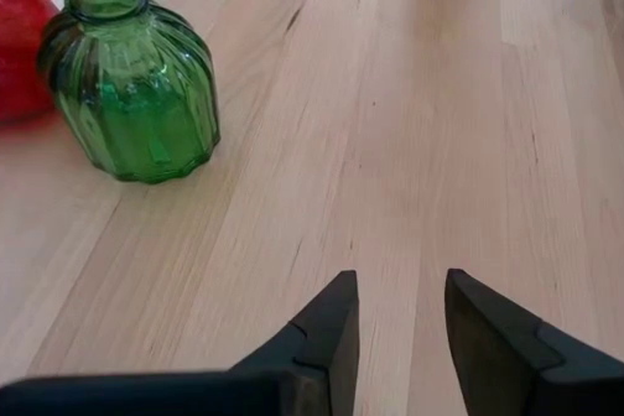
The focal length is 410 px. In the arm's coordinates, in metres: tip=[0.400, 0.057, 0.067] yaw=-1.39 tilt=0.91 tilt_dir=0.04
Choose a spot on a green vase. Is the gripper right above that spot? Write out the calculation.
Green vase: at (133, 99)
Spot straight below the gripper: (356, 354)
Gap right in the picture ≈ -0.095 m
Gap up in the picture ≈ 0.078 m
Picture right, in the arm's axes = (cos(yaw), sin(yaw)) = (cos(-1.39), sin(-1.39)) = (0.180, -0.984)
Picture up, in the arm's axes = (-sin(yaw), cos(yaw)) = (0.984, 0.180)
Move = gap right · picture right + gap up · picture up = -0.095 · (0.180, -0.984) + 0.078 · (0.984, 0.180) = (0.060, 0.108) m
New position = tip + move = (0.400, 0.057) + (0.060, 0.108) = (0.460, 0.165) m
Distance to move = √(0.060² + 0.108²) = 0.124 m
Lined up (within 0.02 m)? 0.124 ≥ 0.02, so no
